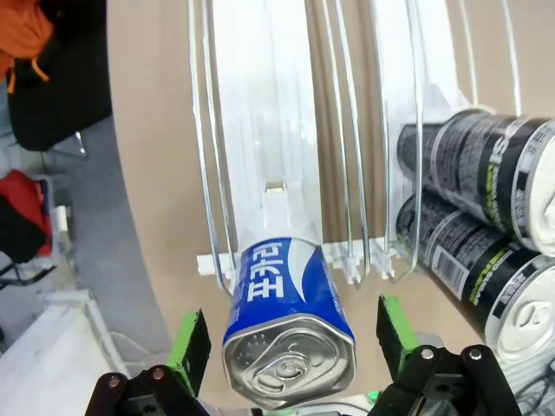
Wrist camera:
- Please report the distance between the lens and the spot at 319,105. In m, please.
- About 0.217 m
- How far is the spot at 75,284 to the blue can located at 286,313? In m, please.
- About 1.568 m
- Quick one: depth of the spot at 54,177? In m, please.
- About 1.084 m
